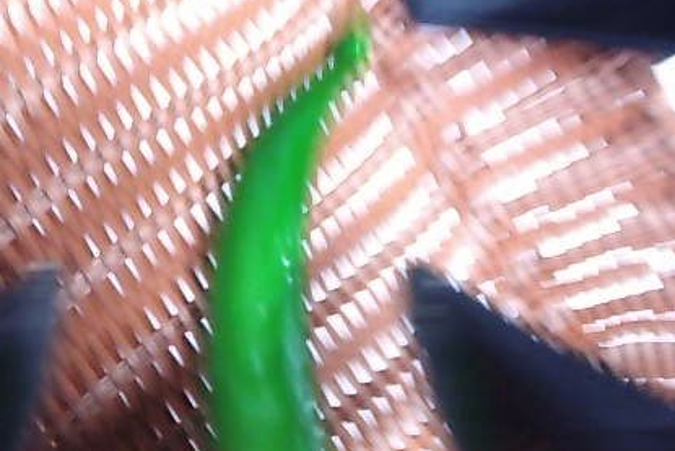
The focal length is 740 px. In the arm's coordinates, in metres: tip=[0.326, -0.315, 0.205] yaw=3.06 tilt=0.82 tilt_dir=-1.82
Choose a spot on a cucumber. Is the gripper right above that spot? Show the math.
Cucumber: at (272, 363)
Spot straight below the gripper: (211, 317)
Error right in the image ≈ 0.012 m
Error up in the image ≈ -0.010 m
Image right, in the arm's axes = (cos(yaw), sin(yaw)) = (cos(3.06), sin(3.06)) = (-0.997, 0.082)
Image up, in the arm's axes = (-sin(yaw), cos(yaw)) = (-0.082, -0.997)
Move = error right · image right + error up · image up = 0.012 · (-0.997, 0.082) + (-0.010) · (-0.082, -0.997) = (-0.011, 0.011) m
New position = tip + move = (0.326, -0.315) + (-0.011, 0.011) = (0.315, -0.304) m
Length of the move = √((-0.011)² + 0.011²) = 0.016 m
Lined up (within 0.02 m)? 0.016 < 0.02, so yes
